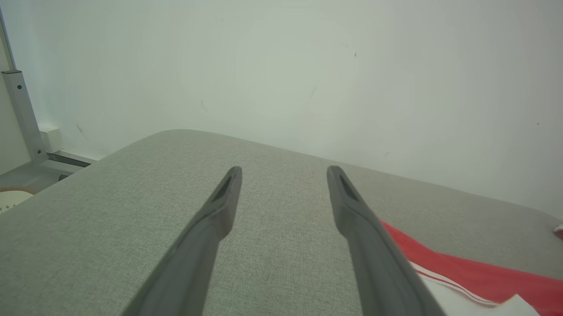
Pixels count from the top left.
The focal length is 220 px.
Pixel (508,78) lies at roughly 51.8 centimeters from the camera.
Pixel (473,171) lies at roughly 63.4 centimeters from the camera.
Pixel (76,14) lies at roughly 55.1 centimeters from the camera.
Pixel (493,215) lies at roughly 39.9 centimeters from the camera.
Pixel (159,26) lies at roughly 55.1 centimeters from the camera.
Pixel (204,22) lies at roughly 53.7 centimeters from the camera.
